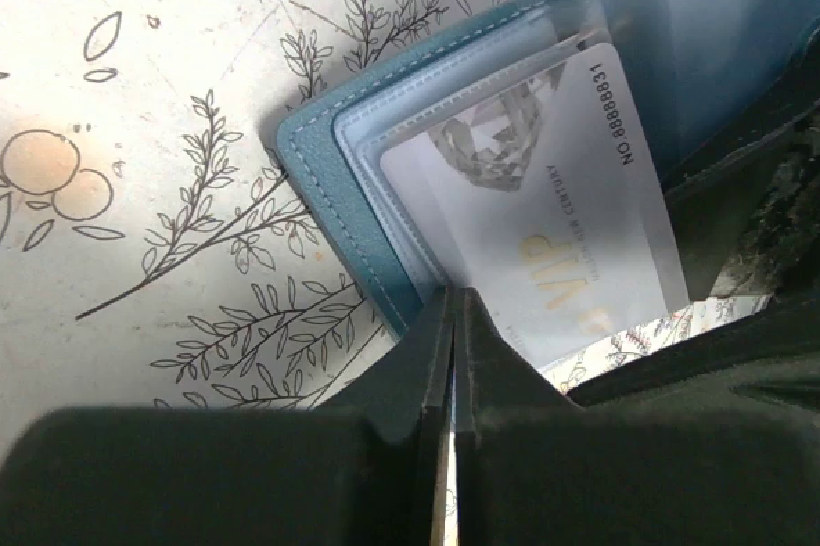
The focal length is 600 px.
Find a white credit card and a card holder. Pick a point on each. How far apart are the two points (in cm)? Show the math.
White credit card: pixel (524, 182), depth ≈ 13.2 cm
Card holder: pixel (712, 6), depth ≈ 13.0 cm
Gap across the image ≈ 5.7 cm
Depth gap = 13.2 - 13.0 = 0.2 cm
Straight-line distance = √(gap across the image² + depth gap²) = √(5.7² + 0.2²) = 5.7 cm
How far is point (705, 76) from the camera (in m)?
0.141
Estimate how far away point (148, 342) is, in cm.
10.3
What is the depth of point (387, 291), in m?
0.135
